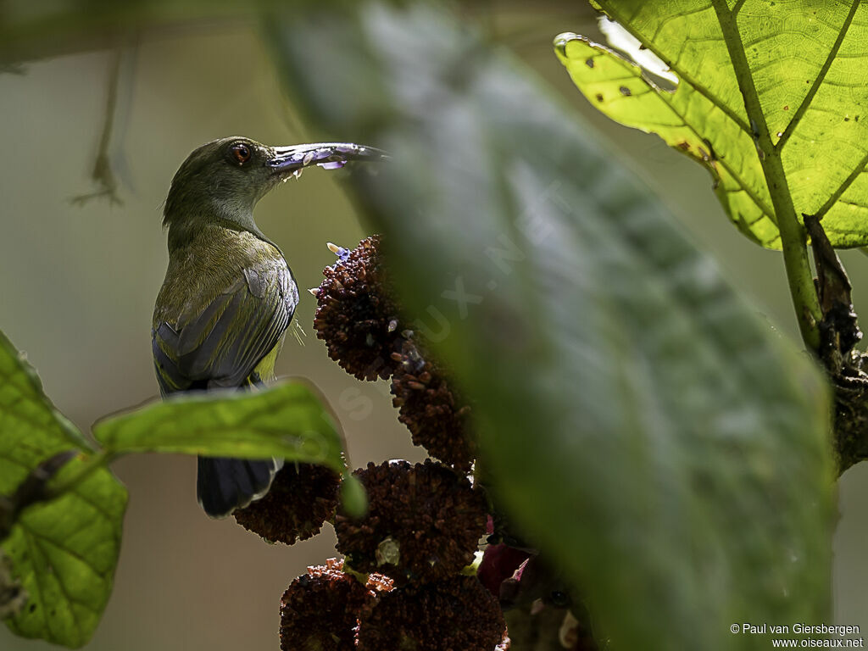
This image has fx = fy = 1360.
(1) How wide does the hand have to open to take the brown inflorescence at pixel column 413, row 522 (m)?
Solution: I'd estimate 0.039 meters.
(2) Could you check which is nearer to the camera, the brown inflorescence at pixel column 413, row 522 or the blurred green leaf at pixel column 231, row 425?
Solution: Closer: the blurred green leaf
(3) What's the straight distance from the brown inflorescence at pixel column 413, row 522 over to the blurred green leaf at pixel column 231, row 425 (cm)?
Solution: About 8.4 centimeters, straight-line.
